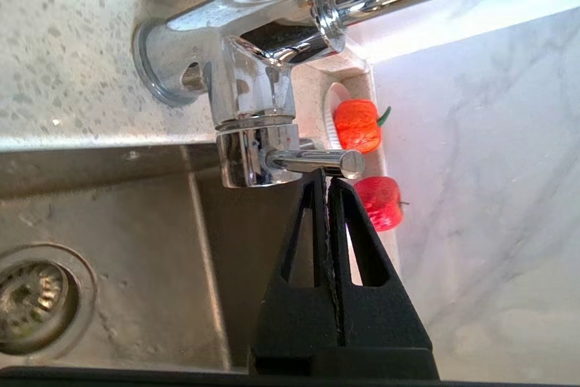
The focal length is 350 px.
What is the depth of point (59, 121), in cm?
16.9
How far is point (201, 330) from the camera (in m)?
0.53
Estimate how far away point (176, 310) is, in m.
0.49
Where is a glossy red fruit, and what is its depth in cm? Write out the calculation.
Location: (378, 190)
Edge pixels: (371, 177), (395, 225)
Size in the image = sqrt((395 - 371)^2 + (225 - 177)^2) = 54 px
True size ≈ 7.5 cm
Depth = focal length * true size / size in the image = 350 * 7.5 / 54 = 48.6 cm
